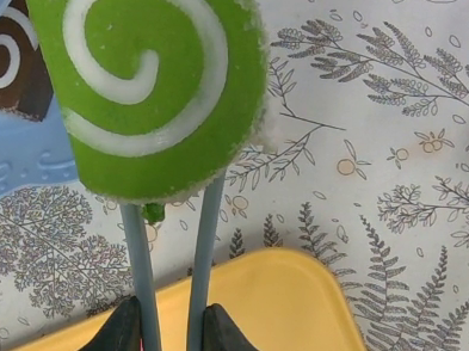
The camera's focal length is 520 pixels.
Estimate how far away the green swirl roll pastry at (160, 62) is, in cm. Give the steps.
Physical span ≈ 4.5 cm
Edge pixels: (57, 94), (262, 32)
Span in the image = sqrt((262 - 57)^2 + (94 - 32)^2) = 214 px
Distance from the camera = focal length * physical span / span in the image = 520 * 4.5 / 214 = 10.9 cm
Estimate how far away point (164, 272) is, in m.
0.28
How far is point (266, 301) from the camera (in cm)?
27.0
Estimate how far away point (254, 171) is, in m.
0.27
